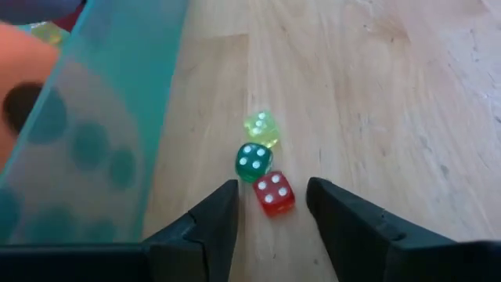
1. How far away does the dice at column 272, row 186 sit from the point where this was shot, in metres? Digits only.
0.101
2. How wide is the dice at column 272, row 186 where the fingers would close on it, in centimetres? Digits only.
1.3
